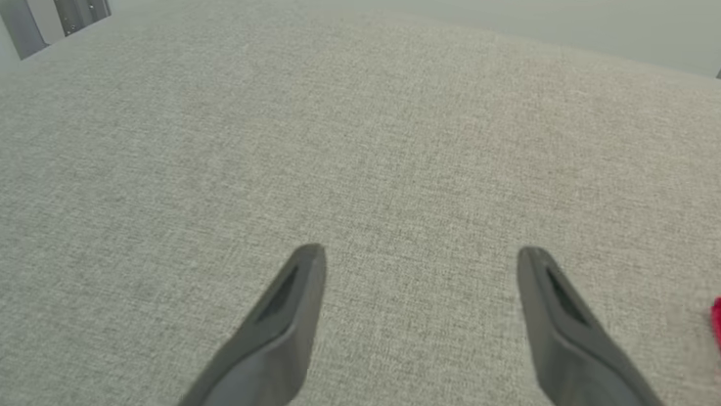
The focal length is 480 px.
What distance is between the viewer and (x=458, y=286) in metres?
0.180

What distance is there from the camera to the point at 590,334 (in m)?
0.075

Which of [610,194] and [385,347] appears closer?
[385,347]

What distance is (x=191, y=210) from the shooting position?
0.208 m

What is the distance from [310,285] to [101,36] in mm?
342

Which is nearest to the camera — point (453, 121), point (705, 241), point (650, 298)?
point (650, 298)

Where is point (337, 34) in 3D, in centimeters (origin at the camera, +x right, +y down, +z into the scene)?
(-1.5, -12.2, 35.4)

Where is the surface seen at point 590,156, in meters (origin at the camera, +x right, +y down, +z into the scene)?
(0.123, -0.026, 0.245)

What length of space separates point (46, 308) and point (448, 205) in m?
0.159

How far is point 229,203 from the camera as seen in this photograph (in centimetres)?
21.1

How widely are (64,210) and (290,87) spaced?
0.136 metres

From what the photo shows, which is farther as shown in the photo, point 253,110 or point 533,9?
point 533,9

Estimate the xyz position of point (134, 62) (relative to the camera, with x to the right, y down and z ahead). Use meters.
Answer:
(-0.140, -0.088, 0.315)

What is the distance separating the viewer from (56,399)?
0.149 metres

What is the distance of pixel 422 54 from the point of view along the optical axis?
1.096 ft

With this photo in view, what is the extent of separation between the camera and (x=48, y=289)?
0.178m

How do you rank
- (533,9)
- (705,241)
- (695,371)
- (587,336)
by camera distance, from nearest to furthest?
(587,336) → (695,371) → (705,241) → (533,9)

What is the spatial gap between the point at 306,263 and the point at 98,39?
333 millimetres

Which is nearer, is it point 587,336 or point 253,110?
point 587,336

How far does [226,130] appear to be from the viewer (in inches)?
9.91

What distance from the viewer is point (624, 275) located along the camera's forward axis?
0.185m

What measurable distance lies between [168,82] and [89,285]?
0.152m

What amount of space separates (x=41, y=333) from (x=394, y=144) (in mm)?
167
